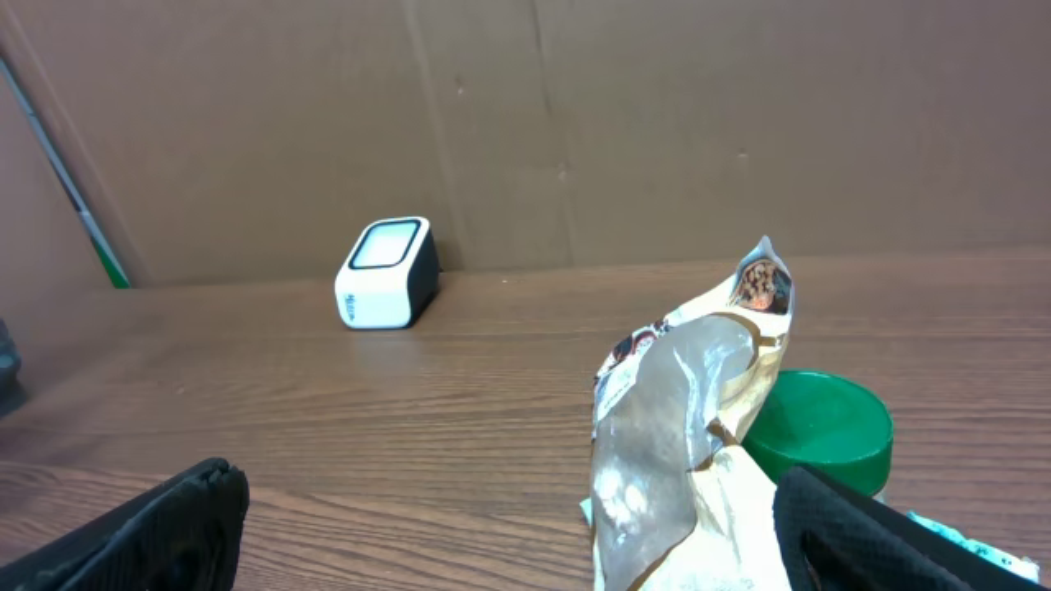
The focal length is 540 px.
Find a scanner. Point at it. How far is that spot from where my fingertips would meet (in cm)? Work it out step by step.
Where the fingertips would meet: at (519, 489), depth ≈ 9.5 cm
Scanner: at (390, 273), depth ≈ 56.4 cm
Ahead = object depth - fingertip depth = 56.4 - 9.5 = 46.9 cm
Right of the fingertips ≈ -13.8 cm
Down from the fingertips ≈ -5.6 cm
Total distance = √(ahead² + right² + down²) = √(46.9² + (-13.8)² + (-5.6)²) = 49.2 cm
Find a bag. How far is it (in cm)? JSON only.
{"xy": [687, 442], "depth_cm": 19.9}
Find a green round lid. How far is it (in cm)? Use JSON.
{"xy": [821, 430], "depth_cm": 23.1}
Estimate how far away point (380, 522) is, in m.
0.335
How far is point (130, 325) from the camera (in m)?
0.737
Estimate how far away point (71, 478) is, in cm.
43.6
